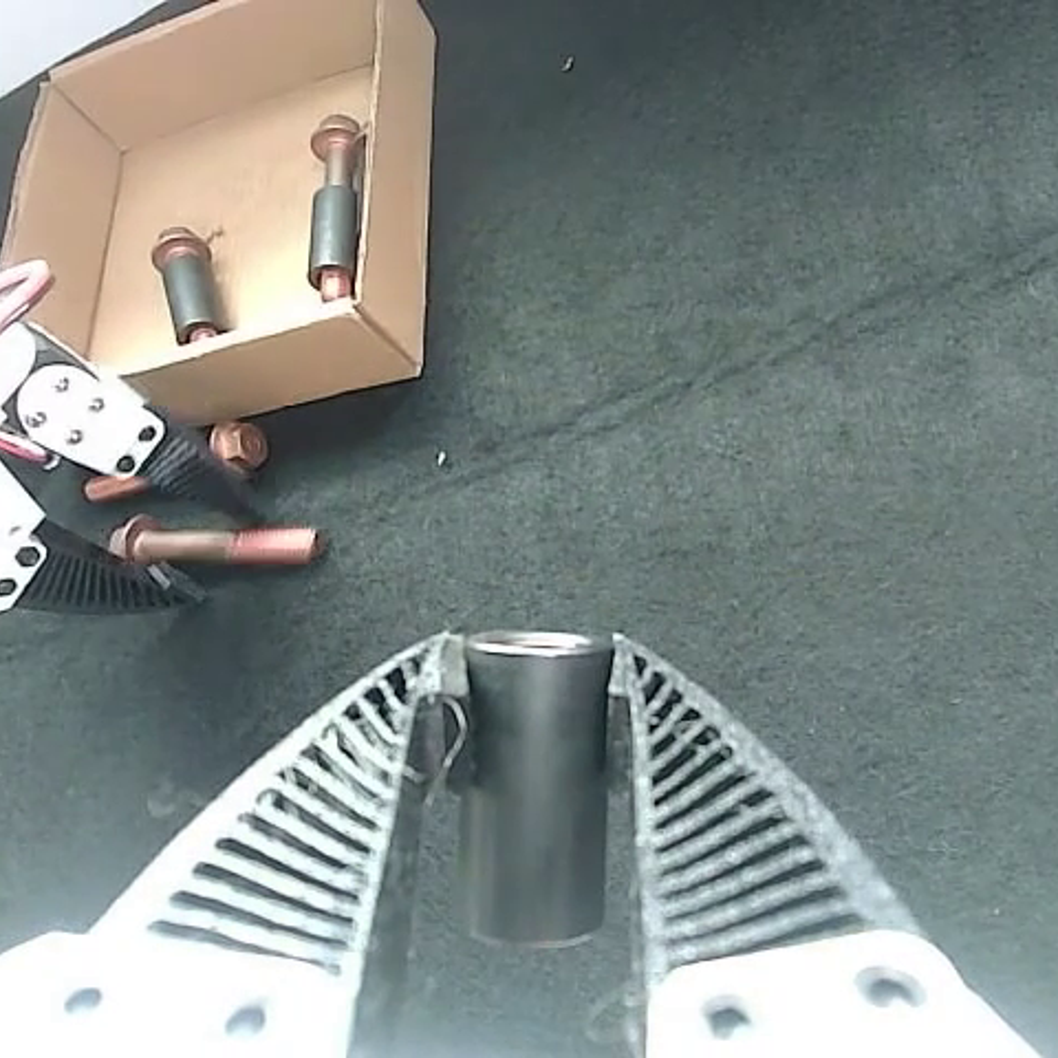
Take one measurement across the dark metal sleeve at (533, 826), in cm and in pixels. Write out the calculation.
Physical span ≈ 3.9 cm
Edge pixels: (530, 944), (539, 634)
Span in the image = sqrt((539 - 530)^2 + (944 - 634)^2) = 310 px
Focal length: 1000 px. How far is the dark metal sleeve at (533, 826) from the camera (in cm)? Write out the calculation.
Distance from the camera = focal length * physical span / span in the image = 1000 * 3.9 / 310 = 12.6 cm
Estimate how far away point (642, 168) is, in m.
0.331
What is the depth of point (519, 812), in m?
0.126
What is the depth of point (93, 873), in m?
0.316
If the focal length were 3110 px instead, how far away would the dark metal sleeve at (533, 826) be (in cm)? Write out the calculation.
Distance from the camera = focal length * physical span / span in the image = 3110 * 3.9 / 310 = 39.1 cm
